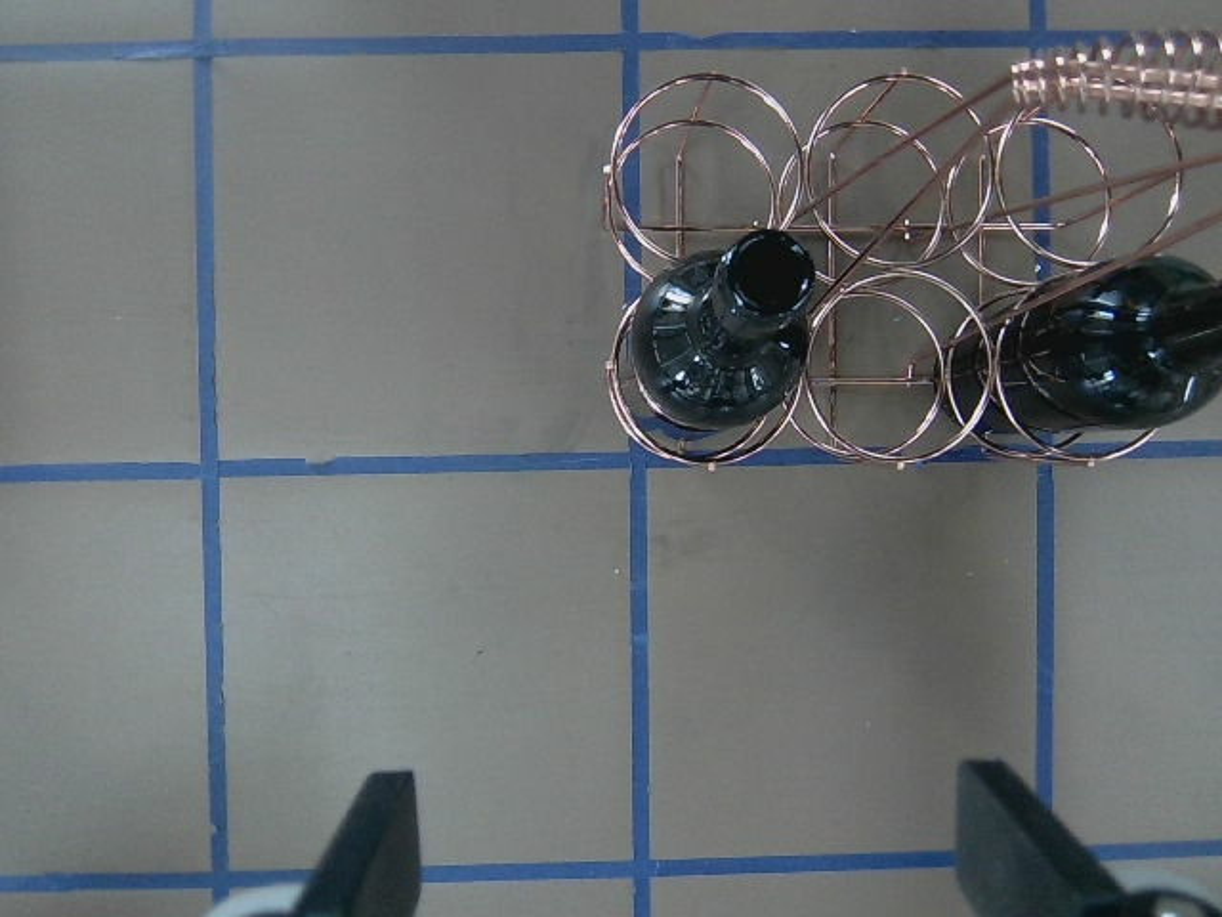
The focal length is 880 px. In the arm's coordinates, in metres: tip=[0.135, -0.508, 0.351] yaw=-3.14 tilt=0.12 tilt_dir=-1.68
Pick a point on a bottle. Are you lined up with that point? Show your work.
Bottle: pixel (728, 371)
Spot straight below the gripper: (631, 576)
Offset right in the image ~ 0.033 m
Offset up in the image ~ 0.096 m
Image right, in the arm's axes = (cos(yaw), sin(yaw)) = (cos(-3.14), sin(-3.14)) = (-1.000, -0.002)
Image up, in the arm's axes = (-sin(yaw), cos(yaw)) = (0.002, -1.000)
Move = offset right * image right + offset up * image up = 0.033 * (-1.000, -0.002) + 0.096 * (0.002, -1.000) = (-0.033, -0.096) m
New position = tip + move = (0.135, -0.508) + (-0.033, -0.096) = (0.102, -0.604) m
Length of the move = sqrt((-0.033)**2 + (-0.096)**2) = 0.102 m
Lined up (within 0.02 m)? 0.102 >= 0.02, so no
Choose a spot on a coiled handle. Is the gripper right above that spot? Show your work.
Coiled handle: pixel (1156, 75)
Spot straight below the gripper: (631, 576)
Offset right in the image ~ 0.105 m
Offset up in the image ~ 0.139 m
Image right, in the arm's axes = (cos(yaw), sin(yaw)) = (cos(-3.14), sin(-3.14)) = (-1.000, -0.002)
Image up, in the arm's axes = (-sin(yaw), cos(yaw)) = (0.002, -1.000)
Move = offset right * image right + offset up * image up = 0.105 * (-1.000, -0.002) + 0.139 * (0.002, -1.000) = (-0.105, -0.139) m
New position = tip + move = (0.135, -0.508) + (-0.105, -0.139) = (0.030, -0.647) m
Length of the move = sqrt((-0.105)**2 + (-0.139)**2) = 0.174 m
Lined up (within 0.02 m)? 0.174 >= 0.02, so no
